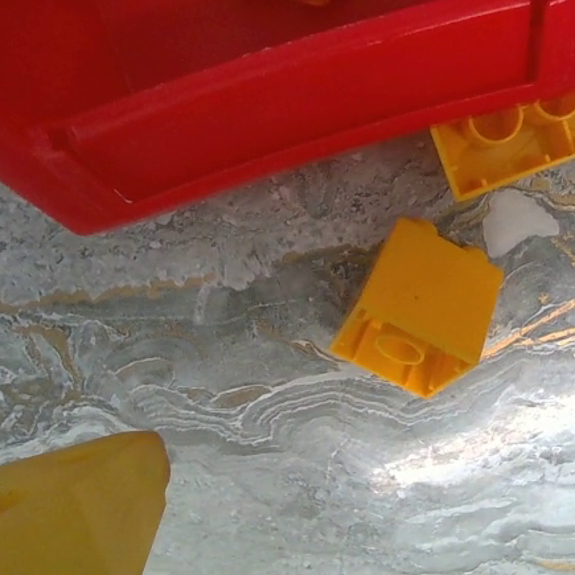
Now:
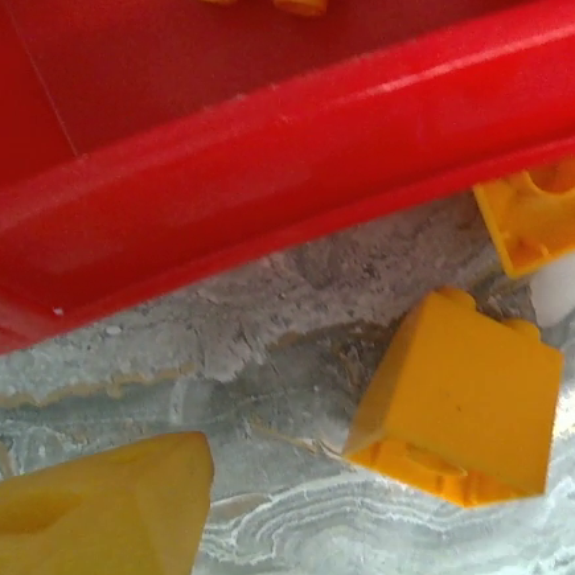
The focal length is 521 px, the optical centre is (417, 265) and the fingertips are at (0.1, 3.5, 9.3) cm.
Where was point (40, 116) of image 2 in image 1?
[112, 72]
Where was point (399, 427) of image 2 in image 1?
[369, 306]
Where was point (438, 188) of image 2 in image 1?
[401, 124]
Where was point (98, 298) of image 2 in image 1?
[159, 192]
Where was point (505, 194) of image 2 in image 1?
[460, 144]
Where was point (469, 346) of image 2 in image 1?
[427, 256]
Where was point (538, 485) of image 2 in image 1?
[477, 357]
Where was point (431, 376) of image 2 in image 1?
[396, 273]
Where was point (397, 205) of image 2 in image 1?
[375, 135]
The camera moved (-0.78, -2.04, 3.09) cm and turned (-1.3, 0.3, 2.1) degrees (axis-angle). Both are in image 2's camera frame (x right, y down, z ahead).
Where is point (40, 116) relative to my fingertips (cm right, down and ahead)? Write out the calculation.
Match in image 1: (112, 72)
Lens distortion: small
Corrected for the turn = (112, 72) rotated by (1.3, -0.3, -2.1) degrees = (99, 69)
Parallax in x = 99 - 40 = 59 px
Pixels from centre = 99 - 417 = -318 px
Depth = (focal length * move right - pixels from centre * move ahead) / parallax = (521 * (-0.78) - (-318) * 3.09) / 59 = (-406.38 - (-982.62)) / 59 = 576.24 / 59 = 9.8 cm
Right of the camera = (x - centre x) * depth / focal length = (40 - 417) * 9.8 / 521 = -7.1 cm
Down from the camera = (y - centre y) * depth / focal length = (116 - 265) * 9.8 / 521 = -2.8 cm
Offset = (right, down, depth) - fingertips = (-7.1, -2.8, 9.8) - (0.1, 3.5, 9.3) = (-7.2, -6.3, 0.5) cm
Would closing now pinch that exact spot? no
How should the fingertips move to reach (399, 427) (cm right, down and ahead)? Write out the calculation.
Match in image 1: (369, 306)
Lens distortion: small
Corrected for the turn = (369, 306) rotated by (1.3, -0.3, -2.1) degrees = (368, 296)
Parallax in y = 296 - 427 = -131 px
Pixels from centre = 296 - 265 = 31 px
Depth = (focal length * move down - pixels from centre * move ahead) / parallax = (521 * (-2.04) - 31 * 3.09) / (-131) = (-1062.84 - 95.79) / (-131) = -1158.63 / (-131) = 8.8 cm
Right of the camera = (x - centre x) * depth / focal length = (399 - 417) * 8.8 / 521 = -0.3 cm
Down from the camera = (y - centre y) * depth / focal length = (427 - 265) * 8.8 / 521 = 2.7 cm
Offset = (right, down, depth) - fingertips = (-0.3, 2.7, 8.8) - (0.1, 3.5, 9.3) = (-0.4, -0.8, -0.5) cm
Would closing now pinch that exact spot? yes
